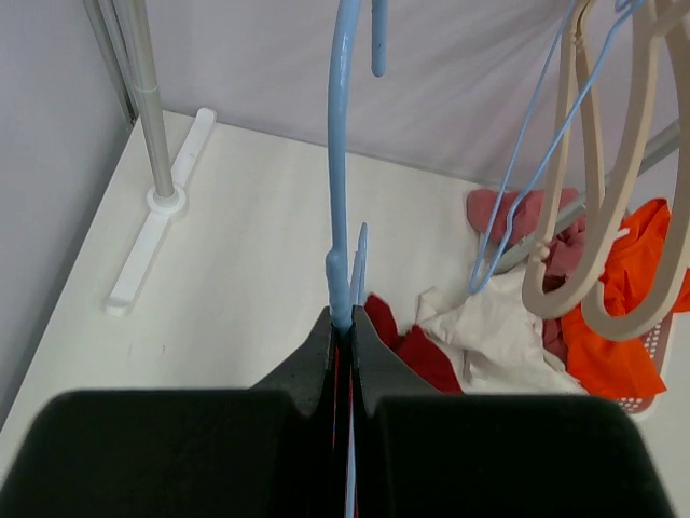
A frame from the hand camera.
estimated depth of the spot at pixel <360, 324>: 11.9 cm
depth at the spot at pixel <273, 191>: 69.6 cm
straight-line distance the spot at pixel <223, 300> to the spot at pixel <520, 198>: 47.1 cm
